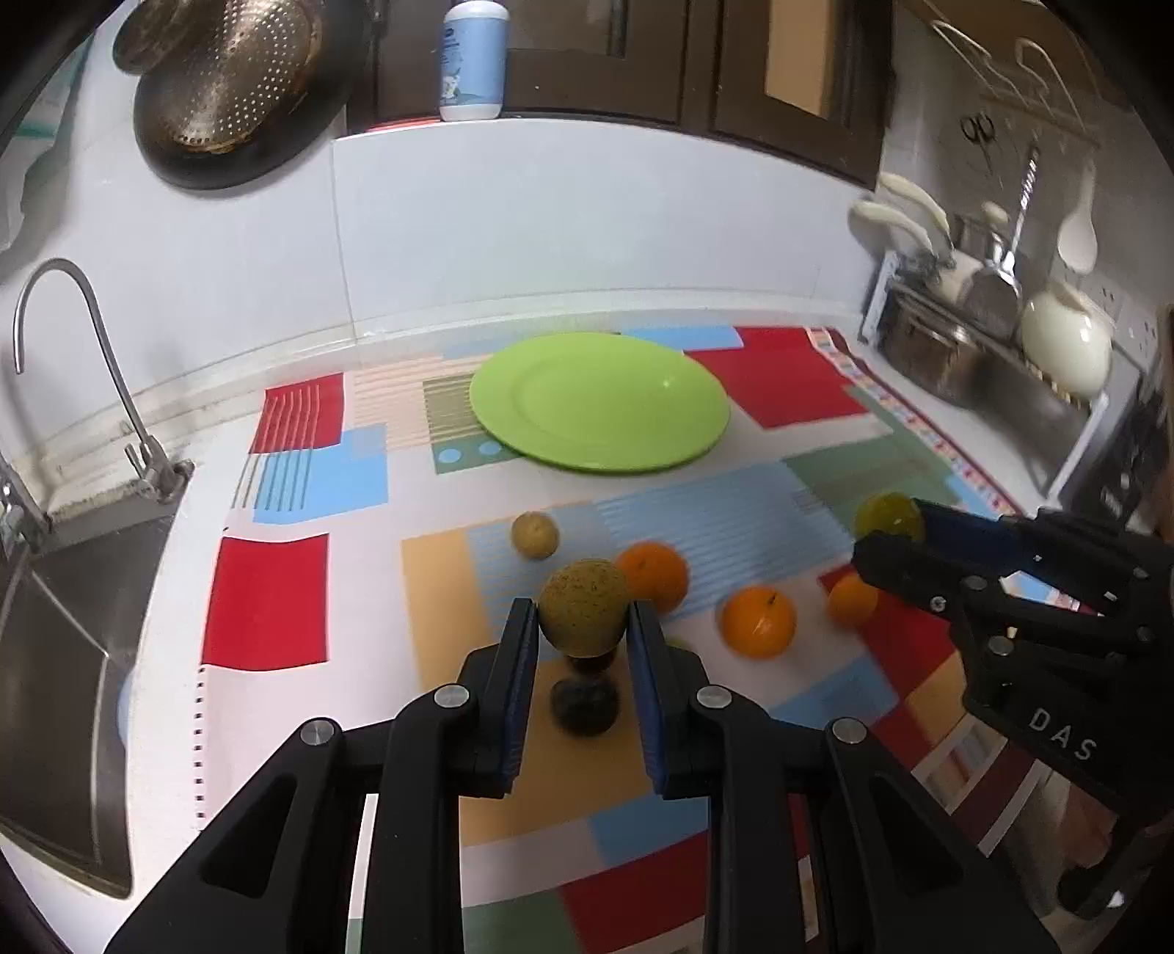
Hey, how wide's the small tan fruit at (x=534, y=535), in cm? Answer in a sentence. From the image, the width of the small tan fruit at (x=534, y=535) is estimated at 2.8 centimetres.
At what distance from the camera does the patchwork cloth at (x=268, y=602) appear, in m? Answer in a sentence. Looking through the camera, the patchwork cloth at (x=268, y=602) is about 0.215 metres away.
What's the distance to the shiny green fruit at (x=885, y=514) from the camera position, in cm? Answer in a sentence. The shiny green fruit at (x=885, y=514) appears at a camera distance of 12.3 centimetres.
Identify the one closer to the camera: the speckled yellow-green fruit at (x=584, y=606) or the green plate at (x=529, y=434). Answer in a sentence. The nearer to the camera, of the speckled yellow-green fruit at (x=584, y=606) and the green plate at (x=529, y=434), is the speckled yellow-green fruit.
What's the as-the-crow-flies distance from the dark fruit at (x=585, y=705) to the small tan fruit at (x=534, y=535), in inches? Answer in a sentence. A straight line from the dark fruit at (x=585, y=705) to the small tan fruit at (x=534, y=535) would be 4.0 inches long.
